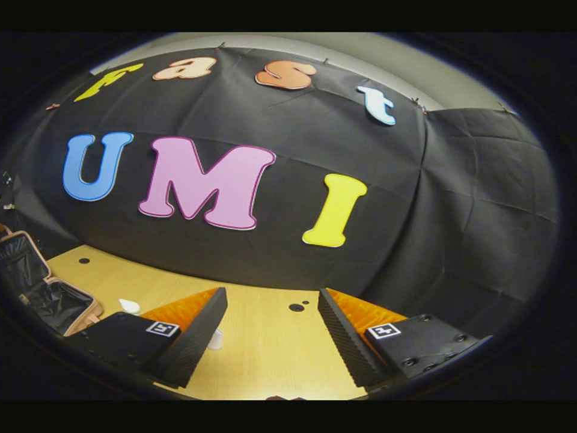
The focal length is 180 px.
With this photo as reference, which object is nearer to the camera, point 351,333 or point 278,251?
point 351,333

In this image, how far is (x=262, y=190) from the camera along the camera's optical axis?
1.662 ft

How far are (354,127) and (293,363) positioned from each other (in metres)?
0.829

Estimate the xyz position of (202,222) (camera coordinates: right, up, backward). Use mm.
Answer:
(-250, -16, -493)

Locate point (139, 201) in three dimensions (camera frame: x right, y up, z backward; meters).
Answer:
(-0.457, 0.066, -0.416)

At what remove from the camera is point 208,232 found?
0.507m

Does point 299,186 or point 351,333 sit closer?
point 351,333

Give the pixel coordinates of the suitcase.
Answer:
(58, 303)

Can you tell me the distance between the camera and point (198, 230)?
49.6 centimetres

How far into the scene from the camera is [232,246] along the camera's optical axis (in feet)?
1.773

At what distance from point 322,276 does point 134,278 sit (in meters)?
0.725

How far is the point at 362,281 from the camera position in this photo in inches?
28.72

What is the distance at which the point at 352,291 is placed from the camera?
0.744 metres

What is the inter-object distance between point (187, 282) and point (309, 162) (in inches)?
24.50

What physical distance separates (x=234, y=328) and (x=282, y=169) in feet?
1.748

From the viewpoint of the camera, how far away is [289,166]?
50.7cm

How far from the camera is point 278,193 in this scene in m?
0.523

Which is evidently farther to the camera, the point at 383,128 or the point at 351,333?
the point at 383,128
